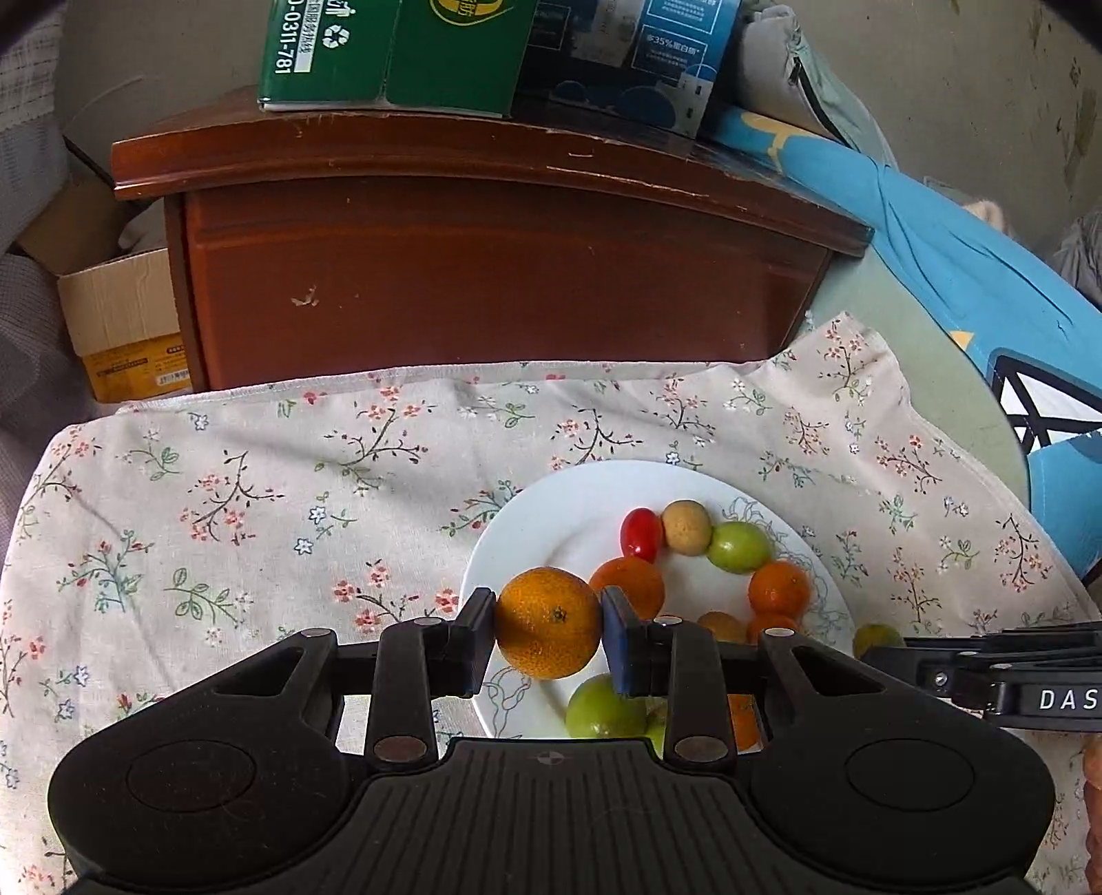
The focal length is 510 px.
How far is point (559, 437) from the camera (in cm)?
29.4
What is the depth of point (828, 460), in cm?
36.5
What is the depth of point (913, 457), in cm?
31.1
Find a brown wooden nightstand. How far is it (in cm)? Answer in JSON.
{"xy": [482, 275], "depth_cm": 26.6}
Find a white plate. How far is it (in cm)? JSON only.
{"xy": [572, 505], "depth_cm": 25.6}
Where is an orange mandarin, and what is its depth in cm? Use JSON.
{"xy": [547, 613], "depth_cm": 13.4}
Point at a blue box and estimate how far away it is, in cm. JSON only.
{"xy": [633, 61], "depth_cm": 36.4}
